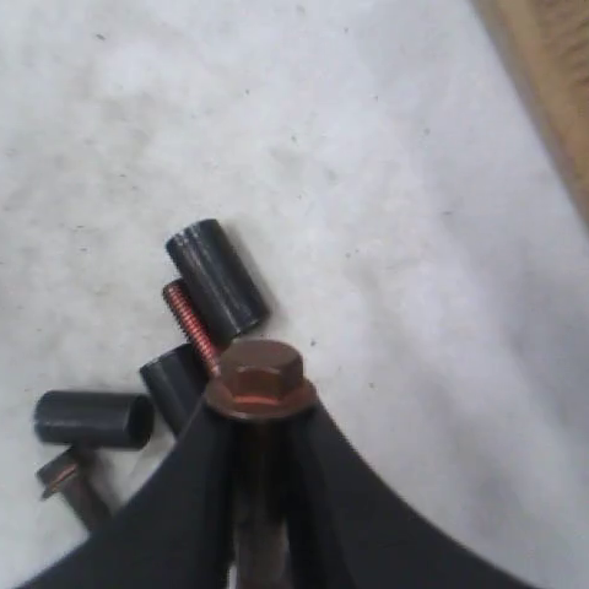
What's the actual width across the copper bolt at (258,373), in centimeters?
Close to 1.8 cm.
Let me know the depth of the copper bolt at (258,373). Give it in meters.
Around 0.102 m.
